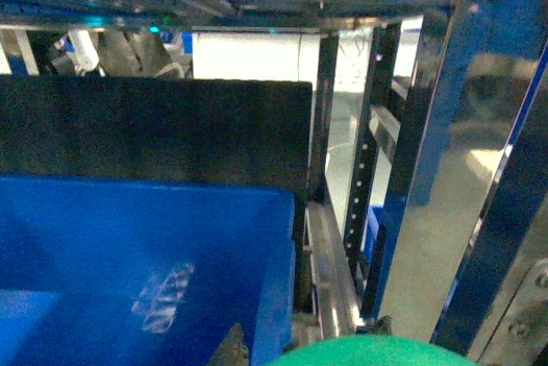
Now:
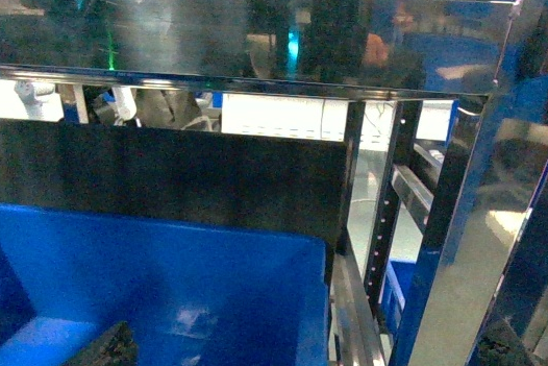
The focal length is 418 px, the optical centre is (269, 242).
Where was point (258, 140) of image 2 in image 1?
[215, 83]
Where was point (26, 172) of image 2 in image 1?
out of view
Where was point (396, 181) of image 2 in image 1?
[373, 124]
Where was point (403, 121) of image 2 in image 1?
[380, 57]
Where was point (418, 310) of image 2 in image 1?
[385, 264]
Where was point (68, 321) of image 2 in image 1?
[28, 292]
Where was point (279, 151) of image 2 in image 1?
[239, 95]
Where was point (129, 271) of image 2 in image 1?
[89, 236]
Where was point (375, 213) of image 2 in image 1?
[353, 158]
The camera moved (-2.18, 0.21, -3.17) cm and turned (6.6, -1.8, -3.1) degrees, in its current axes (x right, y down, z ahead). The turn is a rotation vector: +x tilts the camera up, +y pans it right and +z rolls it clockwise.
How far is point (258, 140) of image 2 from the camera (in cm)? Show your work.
Match in image 1: (215, 83)
Lens distortion: small
Corrected for the turn = (215, 83) rotated by (-6.6, 1.8, 3.1) degrees = (237, 134)
Parallax in x = 237 - 258 = -21 px
Pixels from centre = 237 - 269 = -32 px
Depth = (focal length * move right - pixels from centre * move ahead) / parallax = (418 * (-2.18) - (-32) * (-3.17)) / (-21) = (-911.24 - 101.44) / (-21) = -1012.68 / (-21) = 48.2 cm
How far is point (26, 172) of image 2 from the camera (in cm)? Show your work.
Match in image 1: out of view, so can't triangulate
Depth ~ 53.7 cm
